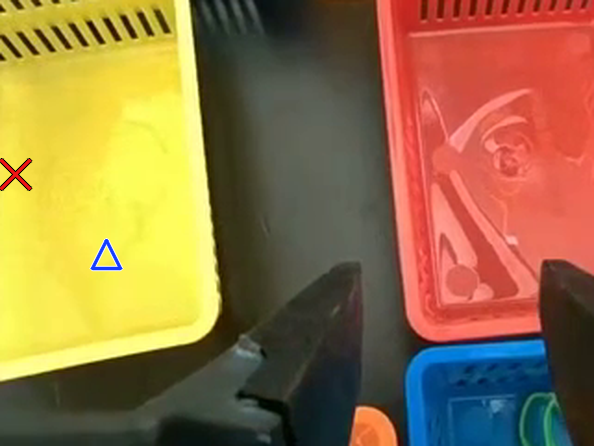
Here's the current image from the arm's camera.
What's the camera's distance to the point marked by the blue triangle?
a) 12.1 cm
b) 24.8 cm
b
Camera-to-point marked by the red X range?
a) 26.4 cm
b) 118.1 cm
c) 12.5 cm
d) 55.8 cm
a
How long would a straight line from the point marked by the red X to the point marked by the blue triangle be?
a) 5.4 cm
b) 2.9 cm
a
